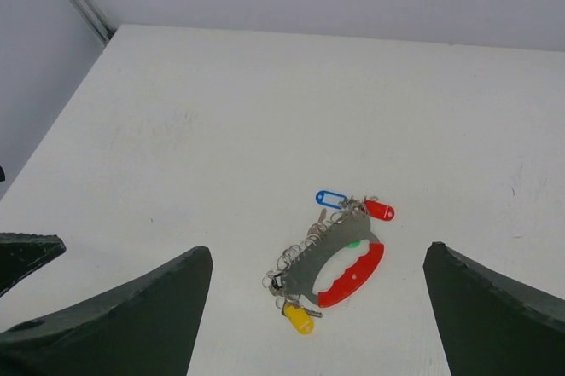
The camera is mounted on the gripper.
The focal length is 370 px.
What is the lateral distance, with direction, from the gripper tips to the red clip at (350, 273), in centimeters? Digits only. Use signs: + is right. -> 4.1
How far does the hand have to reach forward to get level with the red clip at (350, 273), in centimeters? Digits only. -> 16.0
